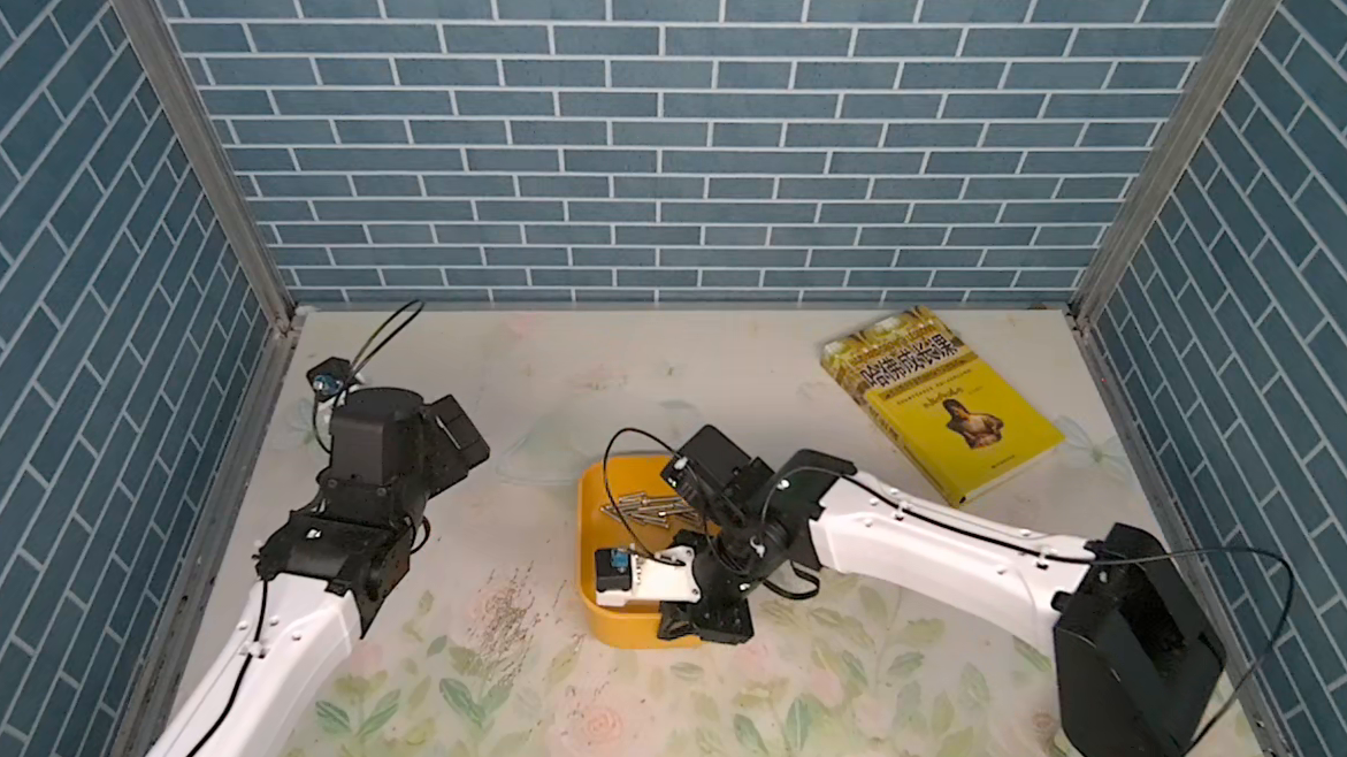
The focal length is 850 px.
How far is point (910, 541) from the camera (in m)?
0.56
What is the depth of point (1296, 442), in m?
0.88
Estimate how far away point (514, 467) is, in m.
1.07
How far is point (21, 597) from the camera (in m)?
0.76
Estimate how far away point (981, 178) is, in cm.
110.9
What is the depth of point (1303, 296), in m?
0.86
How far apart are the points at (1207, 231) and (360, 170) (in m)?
1.05
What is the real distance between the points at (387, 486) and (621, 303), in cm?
71.2
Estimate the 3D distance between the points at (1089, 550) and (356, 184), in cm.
95.9
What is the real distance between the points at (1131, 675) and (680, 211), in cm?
81.5
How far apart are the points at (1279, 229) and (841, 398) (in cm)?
51.0
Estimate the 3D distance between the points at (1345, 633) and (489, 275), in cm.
107.3
